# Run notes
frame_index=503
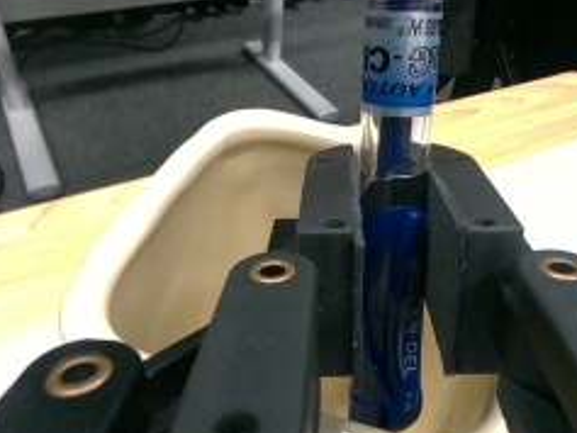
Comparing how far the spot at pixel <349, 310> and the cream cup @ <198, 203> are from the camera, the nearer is the spot at pixel <349, 310>.
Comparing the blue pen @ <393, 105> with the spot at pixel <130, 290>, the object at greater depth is the spot at pixel <130, 290>.
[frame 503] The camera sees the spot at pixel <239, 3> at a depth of 2.083 metres.
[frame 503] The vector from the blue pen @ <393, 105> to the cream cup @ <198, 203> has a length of 0.066 metres.
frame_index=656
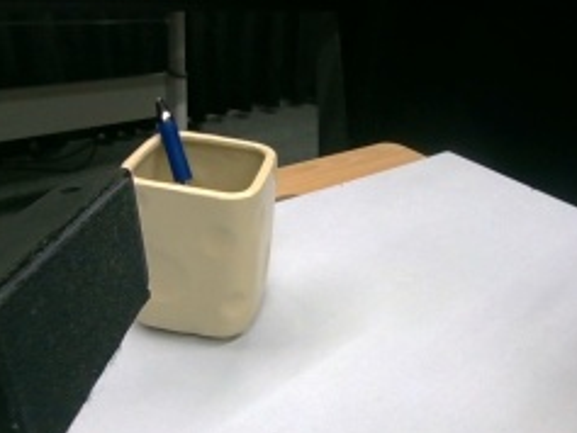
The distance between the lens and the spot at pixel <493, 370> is 0.332 metres.
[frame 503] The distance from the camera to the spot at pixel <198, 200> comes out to 0.131 metres.
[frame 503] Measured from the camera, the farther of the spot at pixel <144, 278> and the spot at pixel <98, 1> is the spot at pixel <98, 1>.
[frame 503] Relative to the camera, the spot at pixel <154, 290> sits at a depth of 0.117 metres.
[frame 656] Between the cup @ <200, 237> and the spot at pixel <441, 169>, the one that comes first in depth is the cup @ <200, 237>.
